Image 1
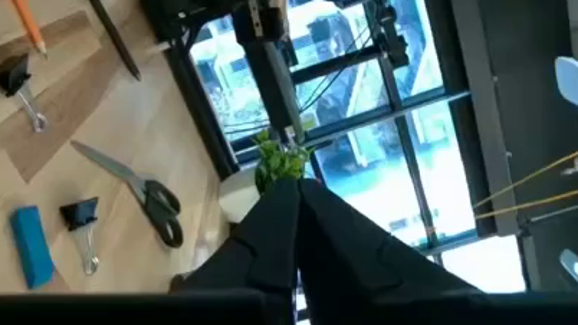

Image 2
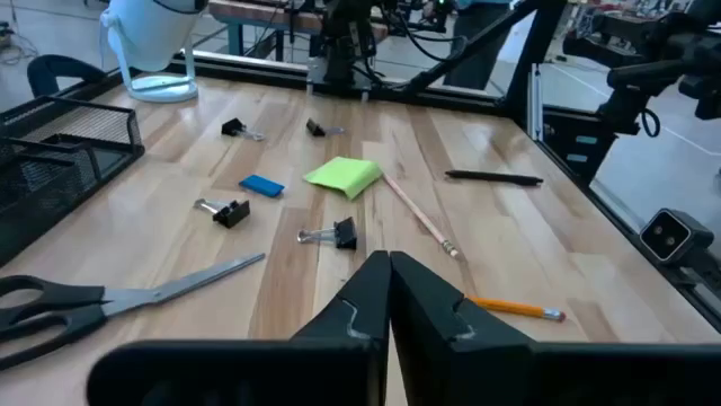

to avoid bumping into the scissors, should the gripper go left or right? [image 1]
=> right
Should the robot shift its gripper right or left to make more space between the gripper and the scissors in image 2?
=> right
